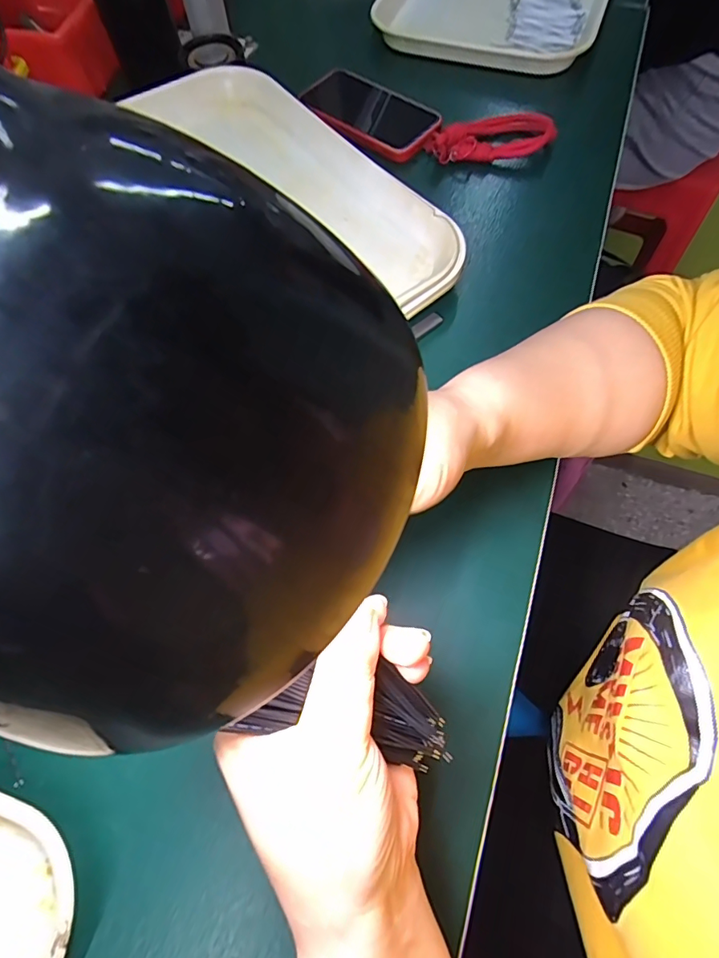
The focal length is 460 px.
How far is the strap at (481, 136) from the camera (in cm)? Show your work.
Endpoints: (425, 150), (557, 129)
True span ≈ 12.0 cm
Span in pixels = √((557 - 425)² + (150 - 129)²) = 134 px
Distance from the camera = focal length × true span / span in pixels = 460 × 12.0 / 134 = 41.2 cm
